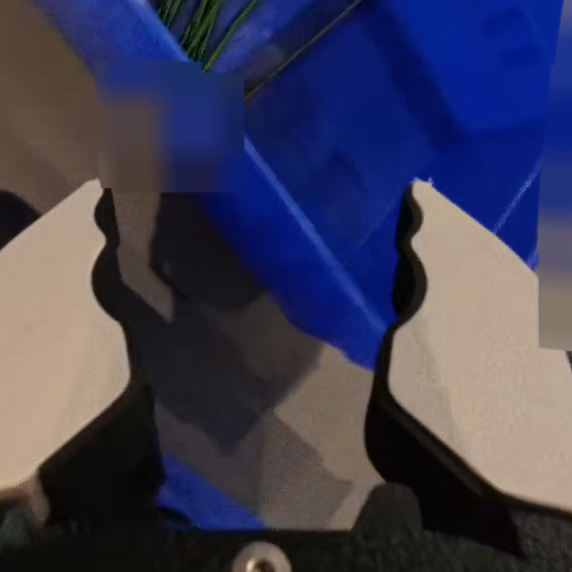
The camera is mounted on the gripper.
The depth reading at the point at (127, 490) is 23.1 centimeters.
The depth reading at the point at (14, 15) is 21.6 centimeters.
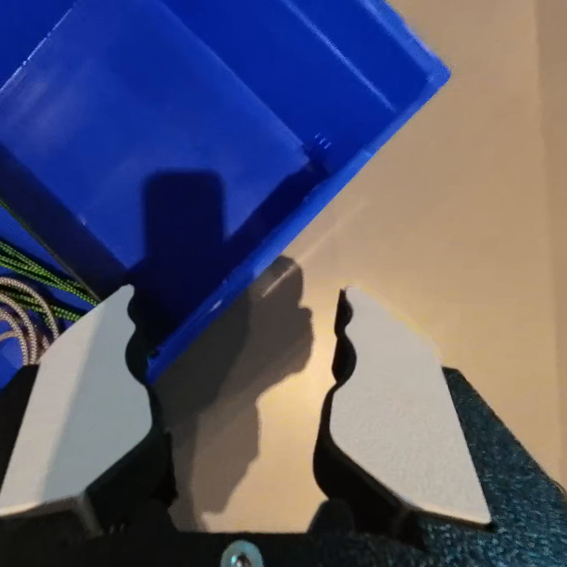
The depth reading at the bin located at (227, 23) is 19.3 centimeters.
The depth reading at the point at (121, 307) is 10.4 centimeters.
